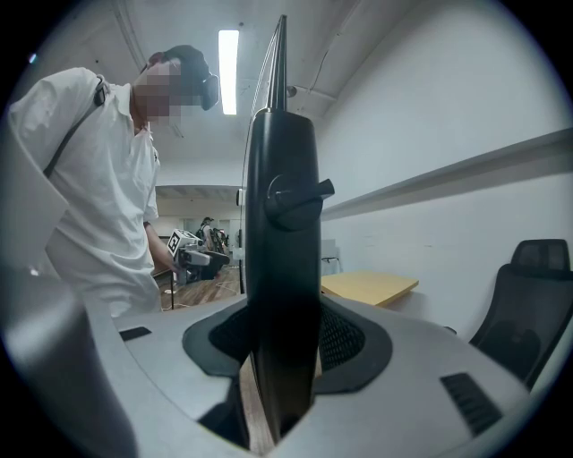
Measured point to point, the yellow tabletop at (369, 287) and the knob at (291, 199) are one hundred five centimetres apart.
In camera coordinates, the knob at (291, 199) has a depth of eight centimetres.
From the lens, the spot at (191, 223) is about four hundred ninety-nine centimetres away.
The camera depth at the spot at (373, 172) is one hundred twenty centimetres.
A straight line from the spot at (373, 172) to the spot at (272, 220) would be one hundred fifty-five centimetres long.
Between the spot at (396, 270) and the yellow tabletop at (369, 287), the one that lies farther from the camera is the spot at (396, 270).
